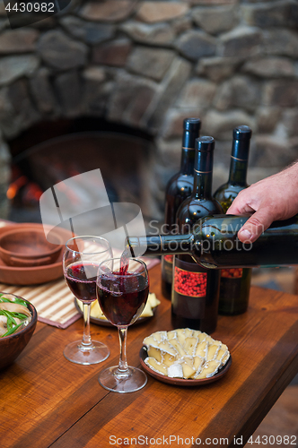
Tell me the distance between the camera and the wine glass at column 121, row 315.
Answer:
Approx. 0.968 m
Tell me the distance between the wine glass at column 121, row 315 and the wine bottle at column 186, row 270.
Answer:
Approx. 0.142 m
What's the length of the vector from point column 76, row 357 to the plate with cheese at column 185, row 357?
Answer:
Approx. 0.168 m
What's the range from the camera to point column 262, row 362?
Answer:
Approx. 1.060 m
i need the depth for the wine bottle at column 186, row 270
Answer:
Approx. 1.055 m
